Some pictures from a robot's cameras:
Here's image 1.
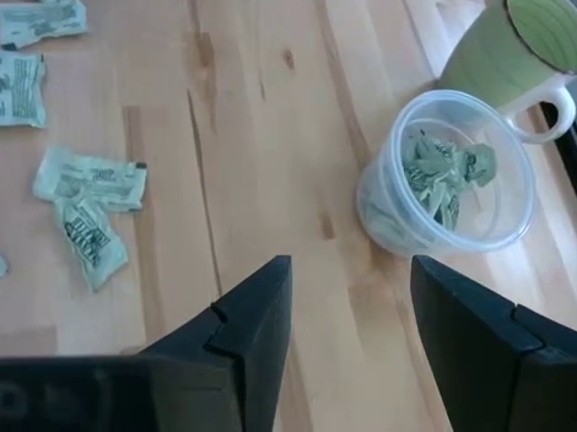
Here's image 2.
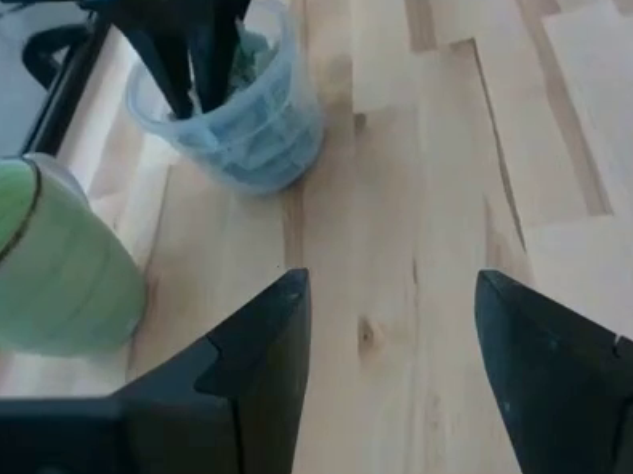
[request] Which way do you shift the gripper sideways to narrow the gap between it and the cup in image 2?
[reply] Left.
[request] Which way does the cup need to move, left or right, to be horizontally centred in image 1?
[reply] Left.
